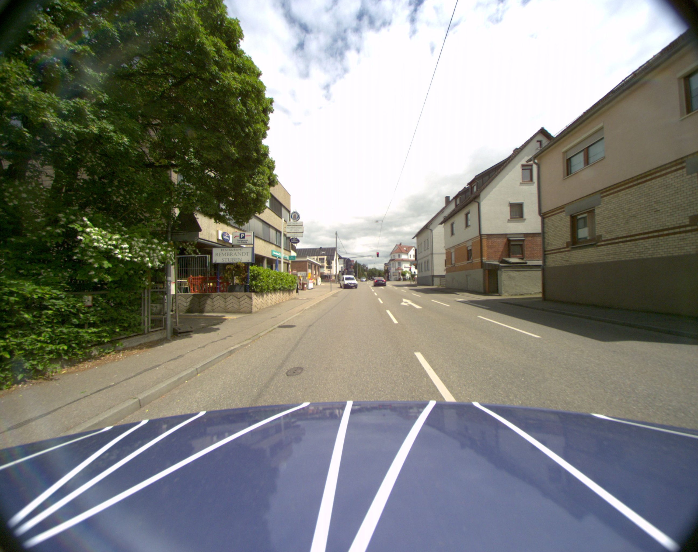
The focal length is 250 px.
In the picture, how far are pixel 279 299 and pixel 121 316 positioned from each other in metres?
8.90

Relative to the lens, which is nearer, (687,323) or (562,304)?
(687,323)

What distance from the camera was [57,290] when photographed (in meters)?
4.14

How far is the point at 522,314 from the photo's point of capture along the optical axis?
9575 mm

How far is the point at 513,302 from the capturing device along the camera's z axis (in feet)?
40.9

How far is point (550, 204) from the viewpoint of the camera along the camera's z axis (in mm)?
11898

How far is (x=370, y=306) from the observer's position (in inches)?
524

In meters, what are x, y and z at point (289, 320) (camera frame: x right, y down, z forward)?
(-2.30, 1.60, 9.30)

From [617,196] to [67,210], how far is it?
15430 millimetres

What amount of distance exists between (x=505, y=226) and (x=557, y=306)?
10.1 m

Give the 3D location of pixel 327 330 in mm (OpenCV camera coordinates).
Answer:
(-726, 1617, 7753)

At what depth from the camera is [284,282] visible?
14232 millimetres

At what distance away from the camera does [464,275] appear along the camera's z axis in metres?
22.4

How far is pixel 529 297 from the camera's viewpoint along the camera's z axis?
14.9 meters

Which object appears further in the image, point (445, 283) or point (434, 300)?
point (445, 283)

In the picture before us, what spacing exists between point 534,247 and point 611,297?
36.3 feet

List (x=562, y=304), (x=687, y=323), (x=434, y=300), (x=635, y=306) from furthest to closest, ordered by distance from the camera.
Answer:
(x=434, y=300) → (x=562, y=304) → (x=635, y=306) → (x=687, y=323)

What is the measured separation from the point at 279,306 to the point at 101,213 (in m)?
9.01

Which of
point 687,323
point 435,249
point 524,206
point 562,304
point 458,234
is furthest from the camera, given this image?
point 435,249

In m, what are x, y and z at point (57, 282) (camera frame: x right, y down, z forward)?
(-4.95, 0.05, 4.14)

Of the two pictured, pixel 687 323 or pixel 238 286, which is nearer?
pixel 687 323

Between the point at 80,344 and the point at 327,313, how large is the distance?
26.0 ft

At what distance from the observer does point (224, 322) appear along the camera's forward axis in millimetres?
8993
